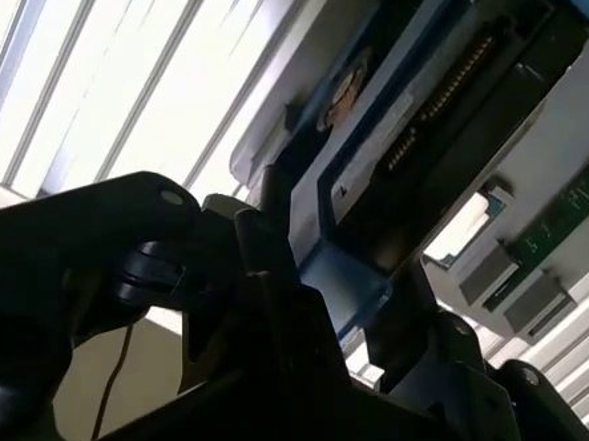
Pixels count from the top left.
camera-to-point at column 438, row 295 distance: 30 cm
3D dist the point at column 434, row 156 to the point at column 112, row 85: 20 cm
larger camera distance the point at column 434, row 156 or the point at column 257, row 33: The point at column 257, row 33
distance camera to the point at column 444, row 372: 9 cm
shallower of the point at column 112, row 85 and the point at column 447, row 149: The point at column 447, row 149
sensor-to-point at column 190, row 249 distance: 10 cm
